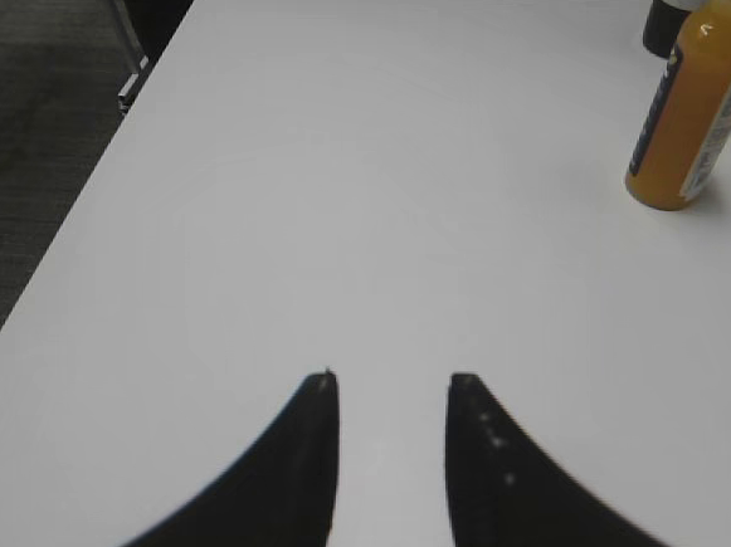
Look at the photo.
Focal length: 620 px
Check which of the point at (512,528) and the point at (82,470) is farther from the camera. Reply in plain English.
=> Between the point at (512,528) and the point at (82,470), the greater distance from the camera belongs to the point at (82,470).
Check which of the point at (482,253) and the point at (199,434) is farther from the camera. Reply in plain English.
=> Between the point at (482,253) and the point at (199,434), the greater distance from the camera belongs to the point at (482,253).
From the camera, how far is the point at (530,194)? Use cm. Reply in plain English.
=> As far as I can tell, the point at (530,194) is 47.5 centimeters from the camera.
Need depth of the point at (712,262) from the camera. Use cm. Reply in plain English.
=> The camera sees the point at (712,262) at a depth of 42.0 centimeters.
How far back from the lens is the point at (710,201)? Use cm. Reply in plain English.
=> As far as I can tell, the point at (710,201) is 45.4 centimeters from the camera.
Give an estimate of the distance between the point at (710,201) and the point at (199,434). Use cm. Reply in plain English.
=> The estimated distance from the point at (199,434) to the point at (710,201) is 39.2 centimeters.
